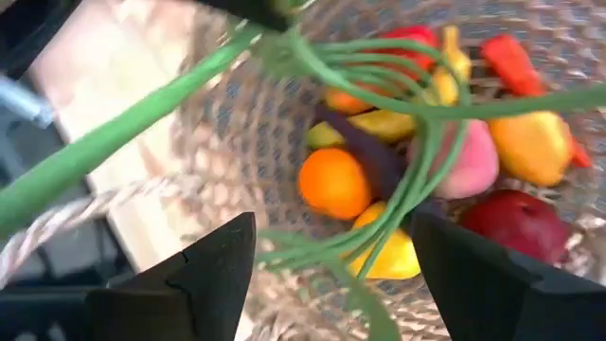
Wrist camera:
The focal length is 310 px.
Tell me how far into the scene the surface at (519, 27) sits, measured from the camera. Measure in cm. 27.9
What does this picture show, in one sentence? A dark gripper is held over a woven basket of colorful fruit- and vegetable-like items, with long green strands in front of them.
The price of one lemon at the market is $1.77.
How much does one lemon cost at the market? $1.77
What is the depth value of the surface at (147, 321)? Measure in cm. 4.6
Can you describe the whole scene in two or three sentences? The camera looks down into a woven basket holding fruit- and vegetable-shaped items in orange, yellow, red, pink and dark purple. Long green strands cross the view above them, and dark gripper jaws reach in from the bottom edge. A blurry pale tan surface and a dark area are visible on the left.
which of the dark purple eggplant near (373, 155) and the surface at (104, 226) does the camera see from farther away surface at (104, 226)
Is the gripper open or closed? It is open.
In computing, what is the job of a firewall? A firewall monitors network traffic and blocks connections that its rules do not allow.
is the surface at (244, 104) behind the surface at (160, 274) depth-wise Yep.
